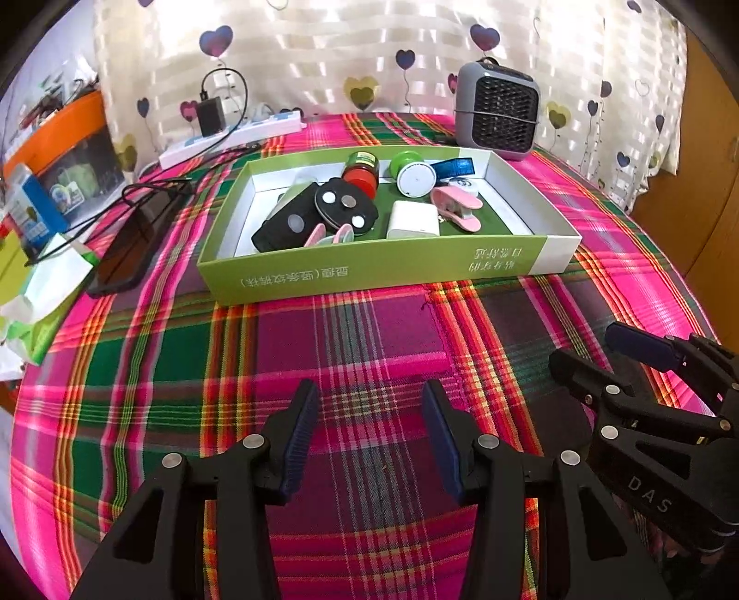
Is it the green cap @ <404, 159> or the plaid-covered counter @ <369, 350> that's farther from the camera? The green cap, it's more distant.
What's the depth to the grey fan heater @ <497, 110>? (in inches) 10.0 in.
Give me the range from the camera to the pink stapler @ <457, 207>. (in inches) Depth: 7.5 in.
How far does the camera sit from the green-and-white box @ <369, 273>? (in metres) Estimated at 0.150 m.
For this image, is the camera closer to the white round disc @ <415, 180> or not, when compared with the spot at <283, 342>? No.
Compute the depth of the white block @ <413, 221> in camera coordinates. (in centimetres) Looks like 16.8 cm.
